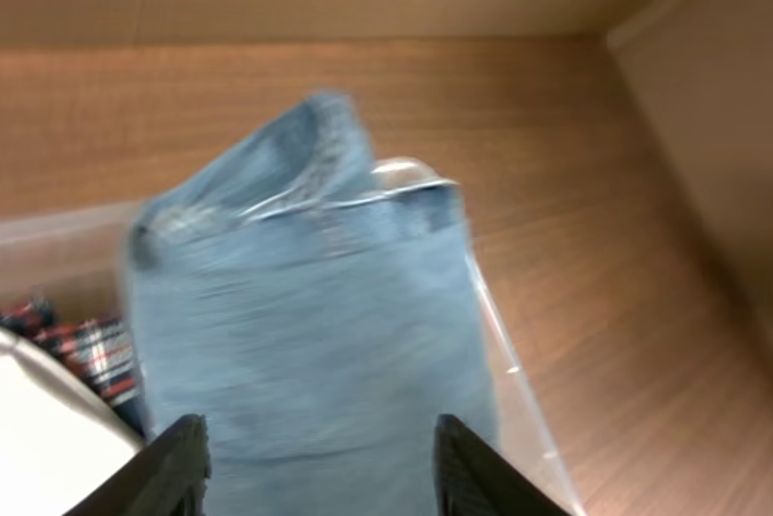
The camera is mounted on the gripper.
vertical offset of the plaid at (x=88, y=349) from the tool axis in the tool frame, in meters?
0.062 down

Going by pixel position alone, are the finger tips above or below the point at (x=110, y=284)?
below

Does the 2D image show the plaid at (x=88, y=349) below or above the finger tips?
above

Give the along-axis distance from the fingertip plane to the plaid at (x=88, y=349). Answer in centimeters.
11.6

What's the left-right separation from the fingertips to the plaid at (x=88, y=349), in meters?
0.112 left

